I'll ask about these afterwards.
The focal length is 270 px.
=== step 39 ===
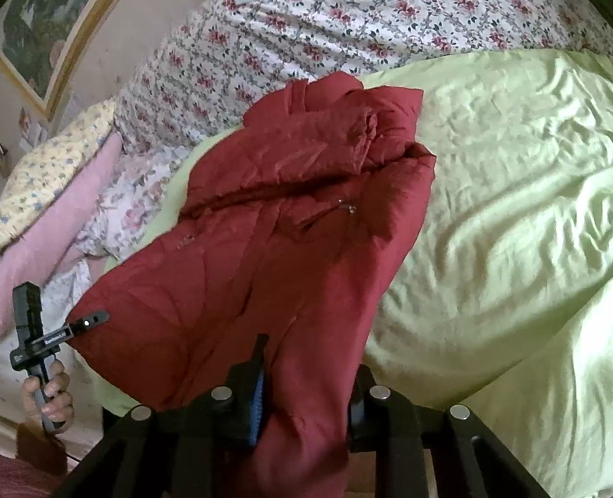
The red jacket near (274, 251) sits 32.2cm from the camera.
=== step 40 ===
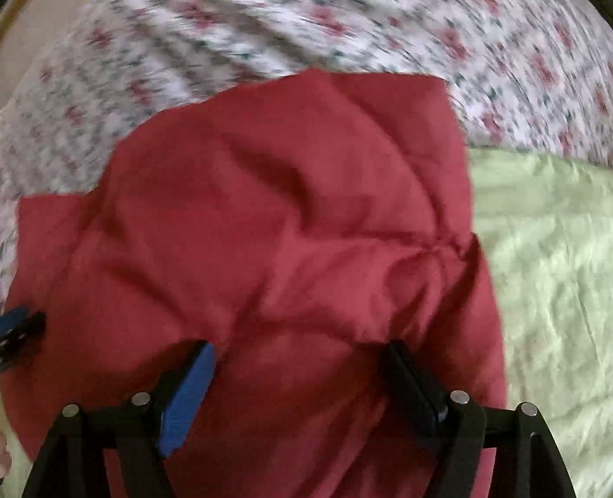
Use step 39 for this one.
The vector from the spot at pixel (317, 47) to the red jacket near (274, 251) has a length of 49.1cm.
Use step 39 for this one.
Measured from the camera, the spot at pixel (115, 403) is 31.1cm away.
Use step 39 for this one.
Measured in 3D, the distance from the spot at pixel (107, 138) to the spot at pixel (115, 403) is 85.0cm.
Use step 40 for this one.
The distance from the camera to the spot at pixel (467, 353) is 9.6cm.
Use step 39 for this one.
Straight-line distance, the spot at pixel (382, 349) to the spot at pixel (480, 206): 17.2cm.
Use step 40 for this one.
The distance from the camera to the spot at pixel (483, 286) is 11.7cm.
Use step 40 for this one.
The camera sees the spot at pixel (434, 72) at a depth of 23.2cm.
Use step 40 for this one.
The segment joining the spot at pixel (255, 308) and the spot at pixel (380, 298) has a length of 5.5cm.
